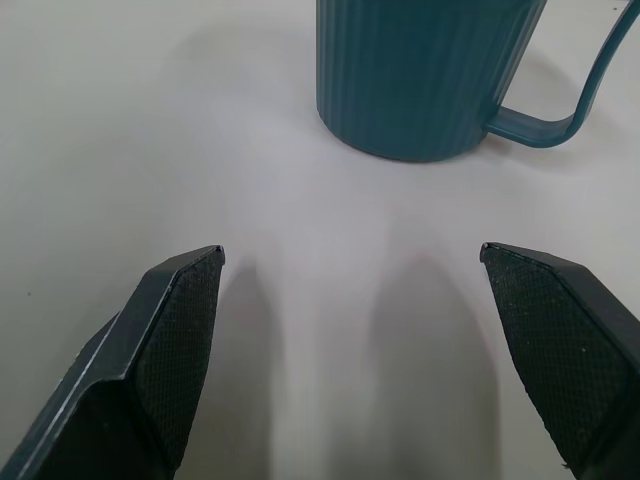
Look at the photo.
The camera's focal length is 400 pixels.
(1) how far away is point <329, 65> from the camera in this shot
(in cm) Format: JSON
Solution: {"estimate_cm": 14.1}
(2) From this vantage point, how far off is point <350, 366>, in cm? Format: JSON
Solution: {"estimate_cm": 10.0}
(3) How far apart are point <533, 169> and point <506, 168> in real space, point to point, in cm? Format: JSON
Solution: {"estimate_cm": 1.0}
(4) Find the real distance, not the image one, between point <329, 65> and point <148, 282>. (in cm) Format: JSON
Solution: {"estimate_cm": 10.5}
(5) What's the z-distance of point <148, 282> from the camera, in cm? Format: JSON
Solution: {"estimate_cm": 7.2}
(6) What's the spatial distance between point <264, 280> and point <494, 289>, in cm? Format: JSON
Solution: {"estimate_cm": 6.2}
